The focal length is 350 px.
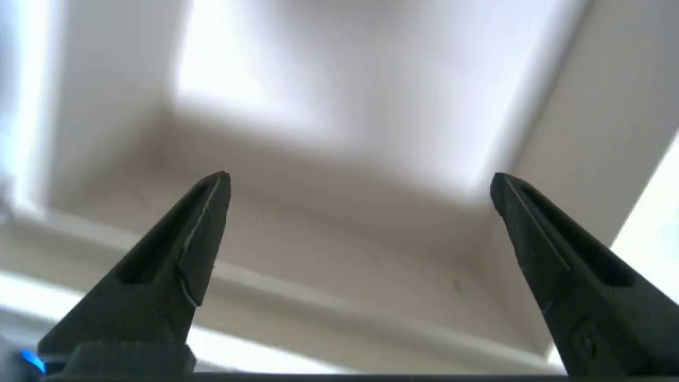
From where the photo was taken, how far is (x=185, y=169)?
0.34 meters

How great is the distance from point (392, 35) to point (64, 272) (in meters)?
0.29

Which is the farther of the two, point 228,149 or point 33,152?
point 228,149

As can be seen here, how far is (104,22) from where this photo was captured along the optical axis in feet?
0.68

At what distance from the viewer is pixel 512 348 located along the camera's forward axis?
22.6 centimetres

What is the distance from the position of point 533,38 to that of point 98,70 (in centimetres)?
33.4

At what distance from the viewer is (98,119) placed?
0.23 metres

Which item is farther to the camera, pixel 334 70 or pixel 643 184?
pixel 334 70

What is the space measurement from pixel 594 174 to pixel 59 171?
33.3cm

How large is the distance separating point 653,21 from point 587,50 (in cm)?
5.0

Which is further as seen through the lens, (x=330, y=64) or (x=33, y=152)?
(x=330, y=64)

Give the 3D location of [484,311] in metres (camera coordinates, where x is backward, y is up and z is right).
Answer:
(-0.269, -0.093, 0.113)

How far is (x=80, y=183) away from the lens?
8.98 inches

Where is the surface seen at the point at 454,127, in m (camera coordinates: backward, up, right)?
(-0.324, 0.059, 0.108)

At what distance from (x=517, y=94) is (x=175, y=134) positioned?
12.54 inches

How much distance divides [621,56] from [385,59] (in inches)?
6.59

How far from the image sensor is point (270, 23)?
0.30 m

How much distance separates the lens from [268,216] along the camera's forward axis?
12.91 inches

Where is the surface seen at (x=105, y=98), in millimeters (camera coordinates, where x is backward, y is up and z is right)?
(-228, 62, -154)

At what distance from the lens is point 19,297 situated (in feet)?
0.58

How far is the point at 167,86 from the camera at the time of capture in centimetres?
30.6
